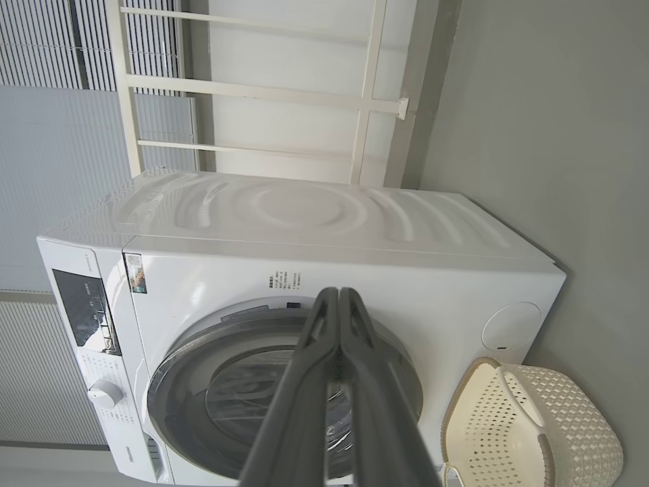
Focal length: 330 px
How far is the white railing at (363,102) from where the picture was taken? It's 1052 mm away.
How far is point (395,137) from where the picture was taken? It's 1164 mm away.
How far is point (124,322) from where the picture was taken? It's 501 mm away.
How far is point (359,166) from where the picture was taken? It's 1117 mm away.
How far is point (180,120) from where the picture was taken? It's 1153 mm away.
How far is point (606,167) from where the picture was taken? It's 464 mm away.
